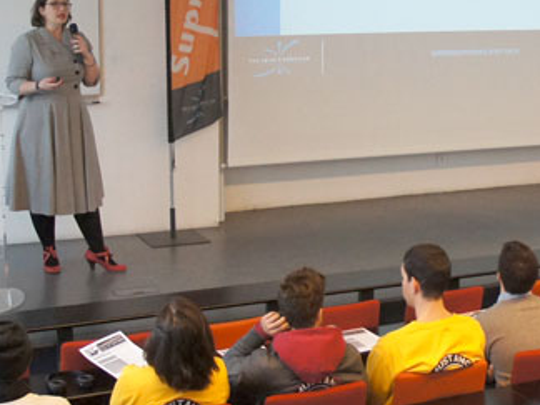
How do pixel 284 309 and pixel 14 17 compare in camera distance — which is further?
pixel 14 17

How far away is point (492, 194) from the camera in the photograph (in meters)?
8.87

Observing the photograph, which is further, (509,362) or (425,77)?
(425,77)

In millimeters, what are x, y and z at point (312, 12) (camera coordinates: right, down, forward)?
(332, -1472, 7964)

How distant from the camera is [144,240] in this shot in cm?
731

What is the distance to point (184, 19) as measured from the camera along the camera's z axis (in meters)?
7.19

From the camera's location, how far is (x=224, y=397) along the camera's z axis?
3300 mm

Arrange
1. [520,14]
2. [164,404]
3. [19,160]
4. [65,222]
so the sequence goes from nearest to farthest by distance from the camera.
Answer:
[164,404] → [19,160] → [65,222] → [520,14]

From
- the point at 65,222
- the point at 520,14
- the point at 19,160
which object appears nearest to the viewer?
the point at 19,160

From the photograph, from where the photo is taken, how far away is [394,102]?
331 inches

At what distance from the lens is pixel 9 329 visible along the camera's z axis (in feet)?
10.0

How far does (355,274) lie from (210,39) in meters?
2.62

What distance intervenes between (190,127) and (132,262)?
1.16 m

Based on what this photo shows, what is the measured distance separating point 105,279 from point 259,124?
2.12 meters

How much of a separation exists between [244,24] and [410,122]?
5.64ft

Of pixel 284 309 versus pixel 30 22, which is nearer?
pixel 284 309

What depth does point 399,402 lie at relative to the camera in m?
3.44

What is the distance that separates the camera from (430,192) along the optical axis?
890 centimetres

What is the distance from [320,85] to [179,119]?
136 centimetres

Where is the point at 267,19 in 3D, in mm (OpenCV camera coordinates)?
(-15, -1387, 7805)

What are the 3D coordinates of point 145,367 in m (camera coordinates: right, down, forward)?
(-0.38, 0.51, 3.20)

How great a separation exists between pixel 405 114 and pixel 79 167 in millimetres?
3205

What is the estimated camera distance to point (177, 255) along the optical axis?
6908 millimetres
